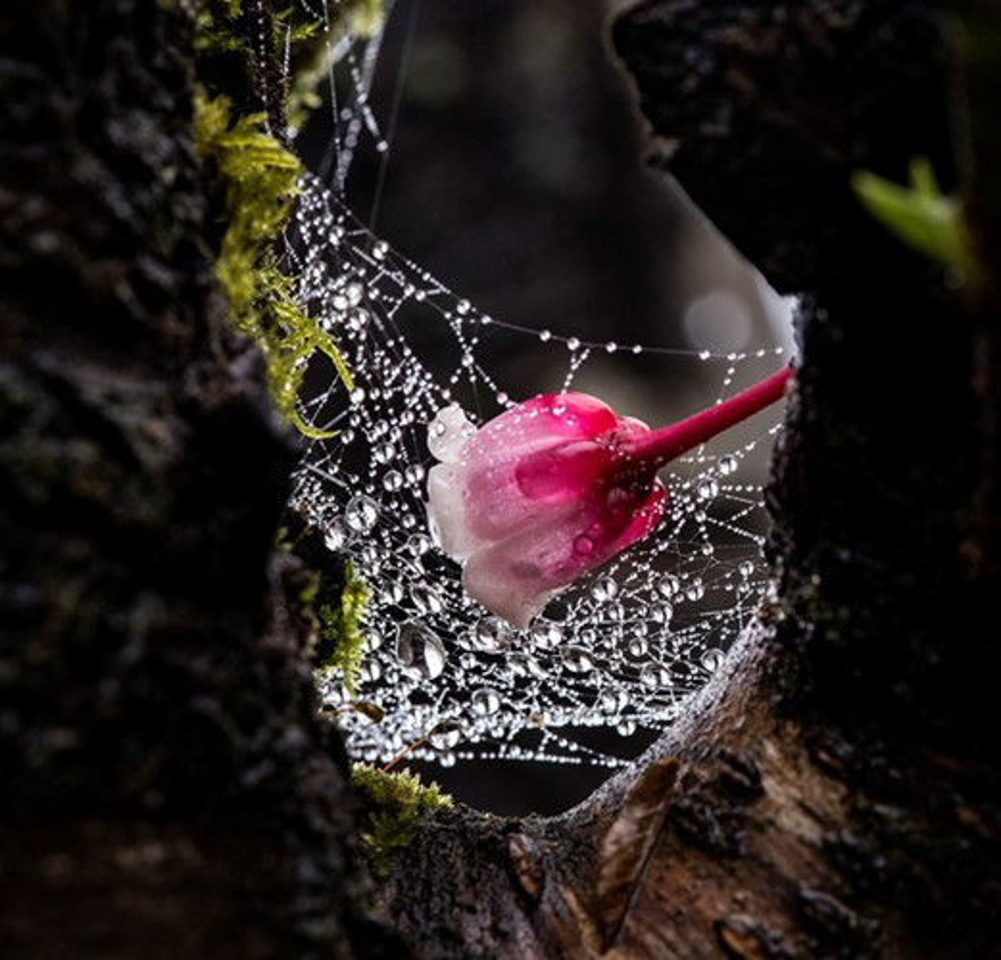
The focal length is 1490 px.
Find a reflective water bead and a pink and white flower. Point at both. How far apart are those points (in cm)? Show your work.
Reflective water bead: at (419, 651), depth ≈ 6.6 cm
Pink and white flower: at (558, 488), depth ≈ 6.1 cm
Offset in the image plane ≈ 0.9 cm
Depth offset = 6.6 - 6.1 = 0.5 cm
Distance = sqrt(offset in the image plane^2 + depth offset^2) = sqrt(0.9^2 + 0.5^2) = 1.0 cm
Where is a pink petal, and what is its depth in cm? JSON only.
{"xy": [556, 553], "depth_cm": 6.0}
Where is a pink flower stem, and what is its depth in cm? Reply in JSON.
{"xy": [706, 423], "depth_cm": 6.1}
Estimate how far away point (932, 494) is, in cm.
4.5
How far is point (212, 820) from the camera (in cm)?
4.0
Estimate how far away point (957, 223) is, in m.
0.038
